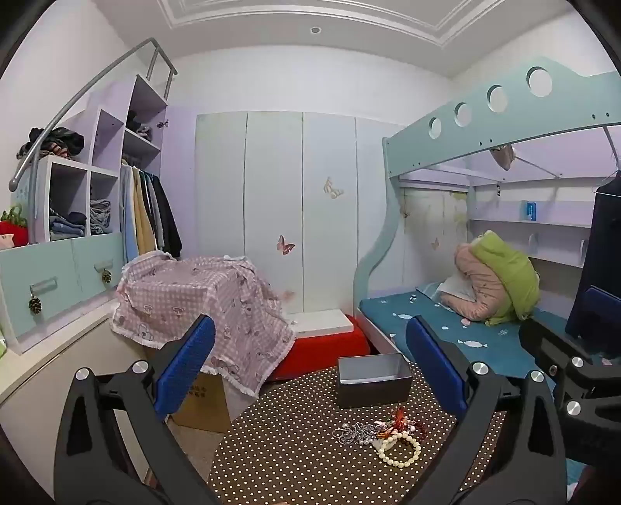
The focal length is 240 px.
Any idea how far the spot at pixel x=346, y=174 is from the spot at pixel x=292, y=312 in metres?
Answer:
About 1.06 m apart.
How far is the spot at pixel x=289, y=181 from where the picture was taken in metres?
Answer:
About 1.57 m from the camera.
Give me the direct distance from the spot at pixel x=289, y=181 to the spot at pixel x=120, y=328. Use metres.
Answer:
Roughly 1.33 m in a straight line.
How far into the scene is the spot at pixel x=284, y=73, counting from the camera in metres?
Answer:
1.46 m from the camera.
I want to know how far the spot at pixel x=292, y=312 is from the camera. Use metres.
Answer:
Somewhere near 1.68 m.
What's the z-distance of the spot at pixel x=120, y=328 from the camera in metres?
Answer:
Depth: 0.68 m.
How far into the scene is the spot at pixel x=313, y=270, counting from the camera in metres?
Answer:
The camera is 1.67 m from the spot at pixel x=313, y=270.
